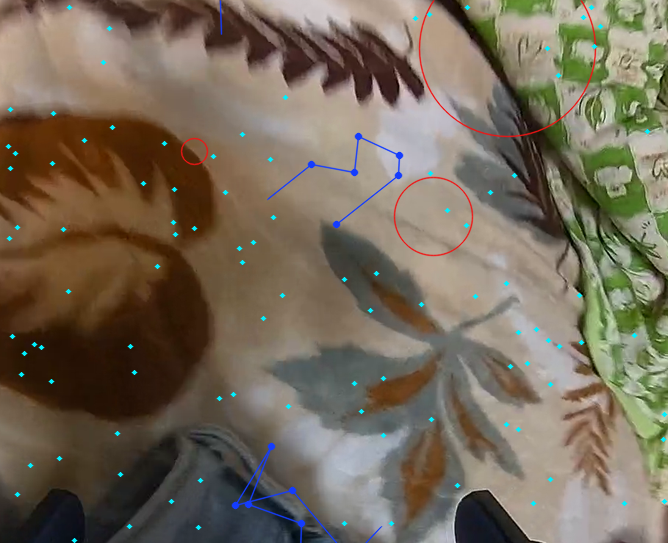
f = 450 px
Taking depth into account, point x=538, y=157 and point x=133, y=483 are 12 in apart.
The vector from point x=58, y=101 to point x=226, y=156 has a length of 3 in.
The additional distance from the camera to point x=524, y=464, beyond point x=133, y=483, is 4 in.
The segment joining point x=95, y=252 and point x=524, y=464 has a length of 10 in.
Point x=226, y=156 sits 7 in from the camera.
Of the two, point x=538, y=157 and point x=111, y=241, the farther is point x=538, y=157.
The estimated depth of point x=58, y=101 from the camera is 6 in.
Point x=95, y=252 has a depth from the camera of 5 in.
